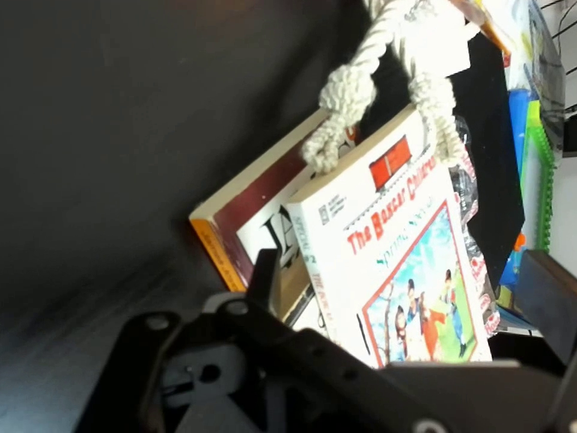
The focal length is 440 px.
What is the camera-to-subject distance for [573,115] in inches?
39.22

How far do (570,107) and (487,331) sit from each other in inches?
37.91

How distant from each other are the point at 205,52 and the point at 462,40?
28.4cm

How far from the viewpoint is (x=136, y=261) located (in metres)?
0.15

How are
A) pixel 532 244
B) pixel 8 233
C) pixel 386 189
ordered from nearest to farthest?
pixel 8 233, pixel 386 189, pixel 532 244

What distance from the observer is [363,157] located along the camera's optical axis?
177 mm

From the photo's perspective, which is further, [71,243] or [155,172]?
[155,172]

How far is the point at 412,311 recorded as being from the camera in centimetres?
20.9

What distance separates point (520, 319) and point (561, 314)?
2.318 feet

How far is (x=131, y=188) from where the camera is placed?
0.496ft

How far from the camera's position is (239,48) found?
18.7 centimetres

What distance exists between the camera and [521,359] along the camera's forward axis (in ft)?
2.60

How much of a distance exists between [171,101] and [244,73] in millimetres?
40

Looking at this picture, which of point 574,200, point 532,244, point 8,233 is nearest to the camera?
point 8,233

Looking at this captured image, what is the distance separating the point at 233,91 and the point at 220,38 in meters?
0.02

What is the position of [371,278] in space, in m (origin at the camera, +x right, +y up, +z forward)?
(0.034, -0.026, 0.181)

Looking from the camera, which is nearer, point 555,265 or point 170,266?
point 555,265

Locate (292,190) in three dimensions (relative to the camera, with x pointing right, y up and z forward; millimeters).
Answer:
(2, 11, 191)

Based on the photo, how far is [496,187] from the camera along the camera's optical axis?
18.06 inches

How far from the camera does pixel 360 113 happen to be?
18.4cm

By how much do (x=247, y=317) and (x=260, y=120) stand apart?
0.11 meters

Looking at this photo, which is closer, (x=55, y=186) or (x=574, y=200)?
(x=55, y=186)

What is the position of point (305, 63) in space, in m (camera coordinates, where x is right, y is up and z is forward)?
(0.008, 0.076, 0.219)
